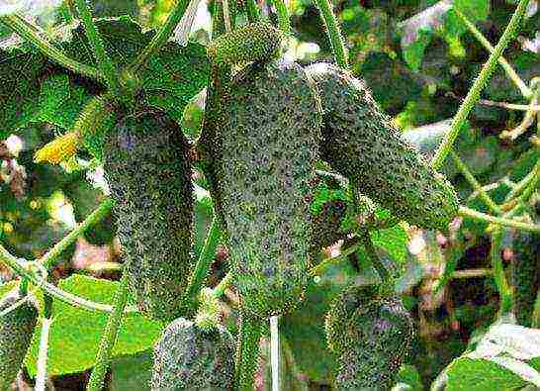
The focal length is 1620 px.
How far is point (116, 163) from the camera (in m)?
0.689
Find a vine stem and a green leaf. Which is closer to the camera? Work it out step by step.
Vine stem: at (204, 261), depth ≈ 73.9 cm
Green leaf: at (89, 330), depth ≈ 92.8 cm
Compare the depths: 73.9 < 92.8
Closer to the camera: vine stem
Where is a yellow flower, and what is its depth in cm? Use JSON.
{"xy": [58, 148], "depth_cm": 66.4}
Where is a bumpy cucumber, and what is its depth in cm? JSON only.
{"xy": [269, 182], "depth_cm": 64.6}
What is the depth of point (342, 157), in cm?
69.8
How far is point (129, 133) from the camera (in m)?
0.685
